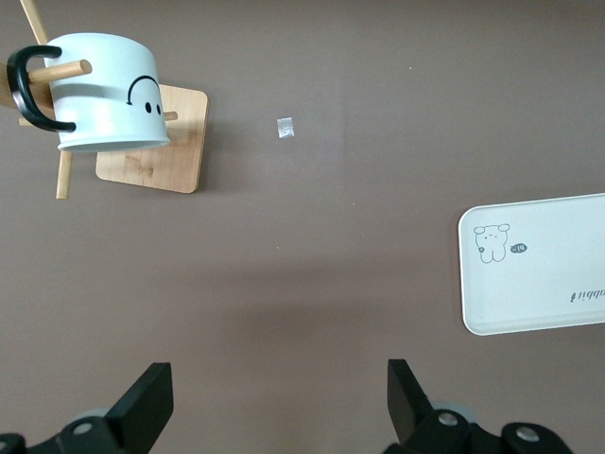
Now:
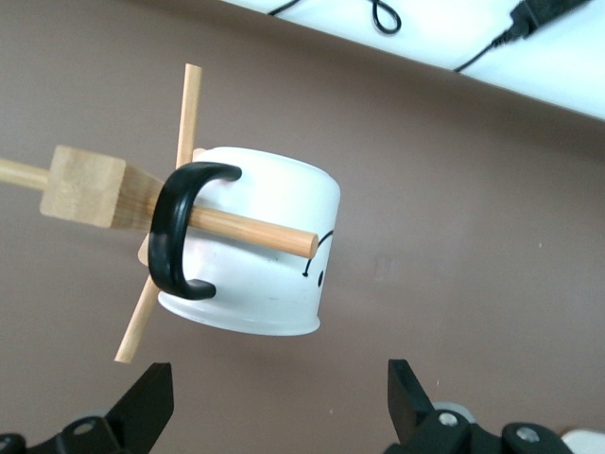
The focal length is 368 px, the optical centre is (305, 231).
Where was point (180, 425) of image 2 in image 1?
[172, 286]
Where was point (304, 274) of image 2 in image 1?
[128, 103]
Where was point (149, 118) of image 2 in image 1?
hidden
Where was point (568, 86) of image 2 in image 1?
out of view
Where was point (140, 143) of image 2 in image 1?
hidden
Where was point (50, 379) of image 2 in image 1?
[74, 281]
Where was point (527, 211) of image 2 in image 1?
[389, 41]
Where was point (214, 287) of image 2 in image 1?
[74, 123]
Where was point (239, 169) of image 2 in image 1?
[60, 49]
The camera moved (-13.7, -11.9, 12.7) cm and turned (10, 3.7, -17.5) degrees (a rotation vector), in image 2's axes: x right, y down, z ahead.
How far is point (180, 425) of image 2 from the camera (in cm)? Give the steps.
Match in image 1: (172, 286)
Lens distortion: small
Corrected for the turn = (172, 286) rotated by (-10, -3.7, 17.5) degrees = (119, 306)
Parallax in y = 306 - 425 = -119 px
Pixels from centre = 306 - 231 = 75 px
Depth = (focal length * move down - pixels from centre * move ahead) / parallax = (368 * (-11.9) - 75 * 12.7) / (-119) = (-4379.2 - 952.5) / (-119) = -5331.7 / (-119) = 44.8 cm
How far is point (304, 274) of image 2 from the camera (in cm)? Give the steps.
Match in image 1: (128, 103)
Lens distortion: small
Corrected for the turn = (128, 103) rotated by (-10, -3.7, 17.5) degrees = (146, 119)
Parallax in x = 146 - 304 = -158 px
Pixels from centre = 146 - 305 = -159 px
Depth = (focal length * move right - pixels from centre * move ahead) / parallax = (368 * (-13.7) - (-159) * 12.7) / (-158) = (-5041.6 - (-2019.3)) / (-158) = -3022.3 / (-158) = 19.1 cm
